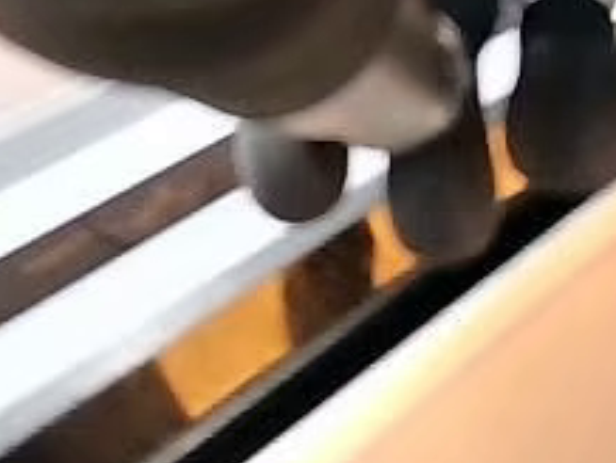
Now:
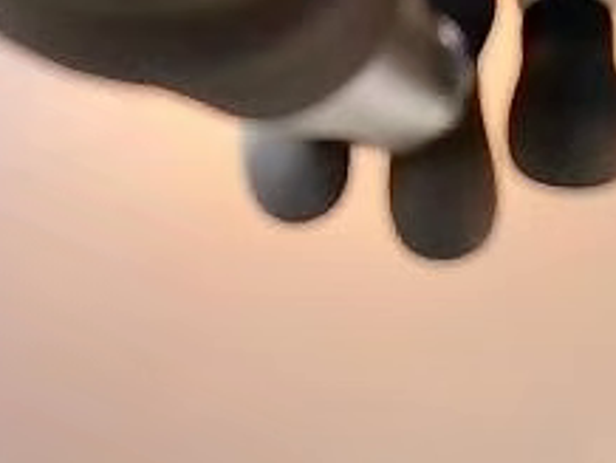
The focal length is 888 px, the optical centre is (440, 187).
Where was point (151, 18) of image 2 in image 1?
on the gripper
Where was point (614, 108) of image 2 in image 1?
on the gripper
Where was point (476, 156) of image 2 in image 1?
on the gripper
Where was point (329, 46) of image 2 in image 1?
on the gripper
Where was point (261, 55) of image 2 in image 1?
on the gripper
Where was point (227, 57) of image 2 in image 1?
on the gripper
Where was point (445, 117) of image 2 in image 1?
on the gripper
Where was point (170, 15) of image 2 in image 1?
on the gripper
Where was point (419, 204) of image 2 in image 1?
on the gripper
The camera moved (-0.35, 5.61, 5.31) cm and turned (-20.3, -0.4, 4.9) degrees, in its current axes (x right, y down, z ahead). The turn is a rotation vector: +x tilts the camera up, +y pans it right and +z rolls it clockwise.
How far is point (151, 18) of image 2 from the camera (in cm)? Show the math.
In image 1: it moves with the camera, so can't triangulate
Depth ≈ 6.0 cm
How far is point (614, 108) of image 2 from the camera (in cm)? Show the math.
In image 1: it moves with the camera, so can't triangulate
Depth ≈ 11.7 cm
